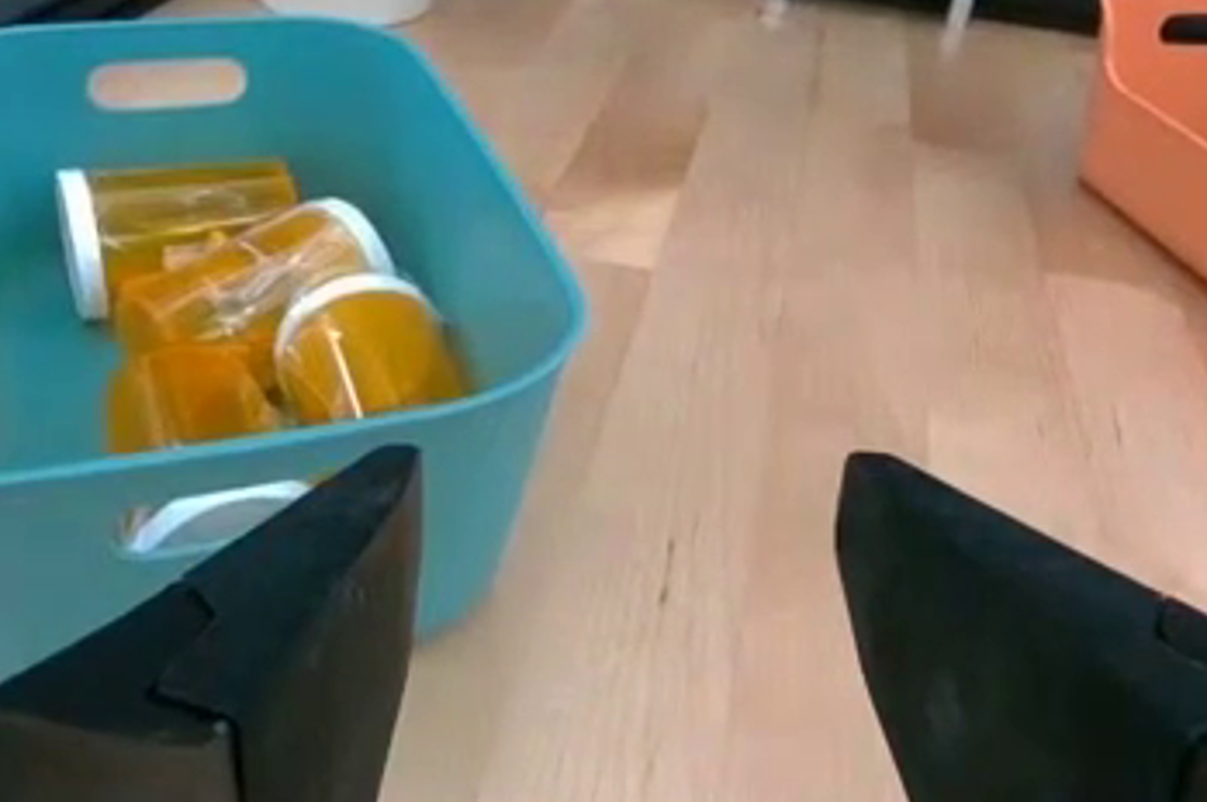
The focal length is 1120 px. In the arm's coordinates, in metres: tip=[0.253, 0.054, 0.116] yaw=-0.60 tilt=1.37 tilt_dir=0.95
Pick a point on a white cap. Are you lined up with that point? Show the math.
White cap: at (74, 184)
Spot straight below the gripper: below the image
Offset right in the image ≈ -0.139 m
Offset up in the image ≈ 0.220 m
Image right, in the arm's axes = (cos(yaw), sin(yaw)) = (cos(-0.60), sin(-0.60)) = (0.825, -0.565)
Image up, in the arm's axes = (-sin(yaw), cos(yaw)) = (0.565, 0.825)
Move = offset right × image right + offset up × image up = -0.139 × (0.825, -0.565) + 0.220 × (0.565, 0.825) = (0.010, 0.260) m
Target = tip + move = (0.253, 0.054) + (0.010, 0.260) = (0.263, 0.314) m
Distance to move = √(0.010² + 0.260²) = 0.260 m
Lined up (within 0.02 m)? 0.260 ≥ 0.02, so no
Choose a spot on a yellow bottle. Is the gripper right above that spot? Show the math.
Yellow bottle: at (364, 354)
Spot straight below the gripper: below the image
Offset right in the image ≈ -0.045 m
Offset up in the image ≈ 0.160 m
Image right, in the arm's axes = (cos(yaw), sin(yaw)) = (cos(-0.60), sin(-0.60)) = (0.825, -0.565)
Image up, in the arm's axes = (-sin(yaw), cos(yaw)) = (0.565, 0.825)
Move = offset right × image right + offset up × image up = -0.045 × (0.825, -0.565) + 0.160 × (0.565, 0.825) = (0.053, 0.157) m
Target = tip + move = (0.253, 0.054) + (0.053, 0.157) = (0.306, 0.211) m
Distance to move = √(0.053² + 0.157²) = 0.166 m
Lined up (within 0.02 m)? 0.166 ≥ 0.02, so no
